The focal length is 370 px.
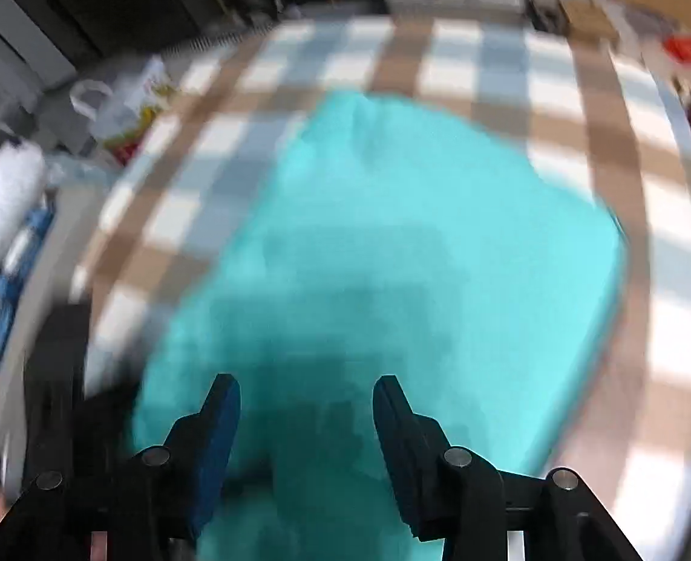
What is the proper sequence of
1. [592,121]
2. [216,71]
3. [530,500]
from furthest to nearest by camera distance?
[216,71]
[592,121]
[530,500]

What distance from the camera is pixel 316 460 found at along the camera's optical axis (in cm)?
17.0

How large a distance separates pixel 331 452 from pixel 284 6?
68.13 inches

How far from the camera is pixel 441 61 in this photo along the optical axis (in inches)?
14.53

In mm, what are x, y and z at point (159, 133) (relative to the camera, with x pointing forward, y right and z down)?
(432, -248, -203)

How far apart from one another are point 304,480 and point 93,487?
126mm

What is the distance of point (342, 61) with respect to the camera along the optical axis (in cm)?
40.3

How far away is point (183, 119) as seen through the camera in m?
0.43

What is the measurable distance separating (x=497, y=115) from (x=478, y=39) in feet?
0.51

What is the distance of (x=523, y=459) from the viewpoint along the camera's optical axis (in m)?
0.16

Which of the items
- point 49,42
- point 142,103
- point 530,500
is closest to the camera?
point 530,500

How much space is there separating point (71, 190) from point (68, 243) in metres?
0.10

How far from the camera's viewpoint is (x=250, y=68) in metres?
0.44

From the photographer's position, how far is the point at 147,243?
353mm

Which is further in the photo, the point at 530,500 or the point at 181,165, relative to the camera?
the point at 181,165

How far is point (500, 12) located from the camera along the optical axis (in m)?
0.83

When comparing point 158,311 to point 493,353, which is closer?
point 493,353

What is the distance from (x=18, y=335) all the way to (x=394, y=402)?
0.45 metres

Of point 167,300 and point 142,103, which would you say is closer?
point 167,300

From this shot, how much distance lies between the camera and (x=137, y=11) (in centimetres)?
125.0

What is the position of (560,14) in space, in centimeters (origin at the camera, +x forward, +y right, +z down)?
(78.1, 69.5, -81.2)

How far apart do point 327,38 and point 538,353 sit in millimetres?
469

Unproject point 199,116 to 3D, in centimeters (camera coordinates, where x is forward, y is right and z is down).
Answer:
(42.1, -18.3, -21.5)
